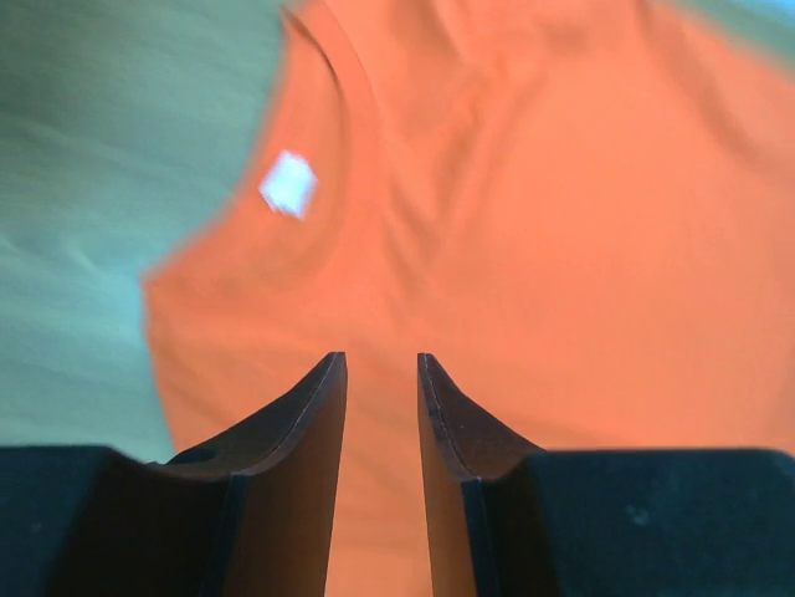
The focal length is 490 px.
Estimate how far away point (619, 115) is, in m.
0.338
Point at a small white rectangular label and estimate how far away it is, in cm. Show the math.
Location: (288, 185)
Edge pixels: (278, 210), (299, 157)
Size in the image = √((299 − 278)² + (210 − 157)²) = 57 px
True size ≈ 3.4 cm
Distance from the camera = focal length × true size / size in the image = 490 × 3.4 / 57 = 29.2 cm
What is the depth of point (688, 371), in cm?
33.3
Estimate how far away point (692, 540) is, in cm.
3.0
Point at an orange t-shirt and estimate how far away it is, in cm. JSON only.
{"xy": [550, 208], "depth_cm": 31.9}
